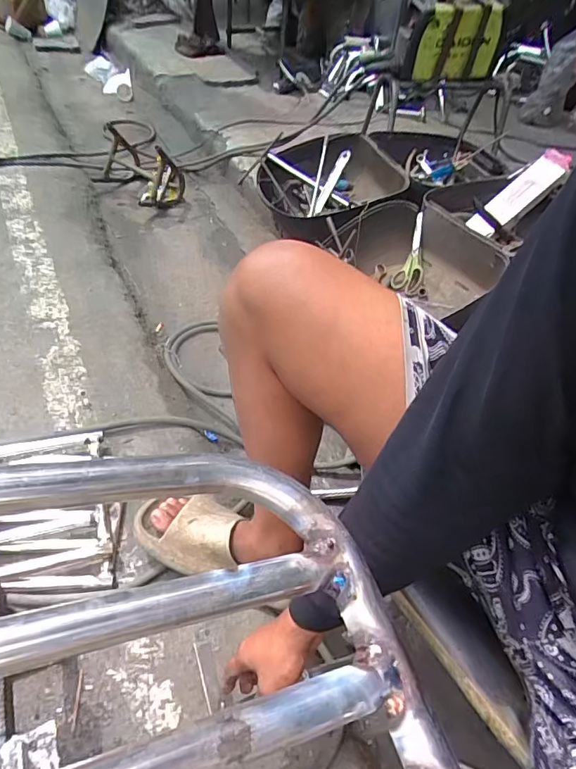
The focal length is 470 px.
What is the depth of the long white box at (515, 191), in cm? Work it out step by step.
Endpoints: (478, 233), (566, 154)
Real span ≈ 31.0 cm
Span in the image = sqrt((566 - 478)^2 + (233 - 154)^2) = 118 px
Depth = focal length * real span / span in the image = 470 * 31.0 / 118 = 123.5 cm
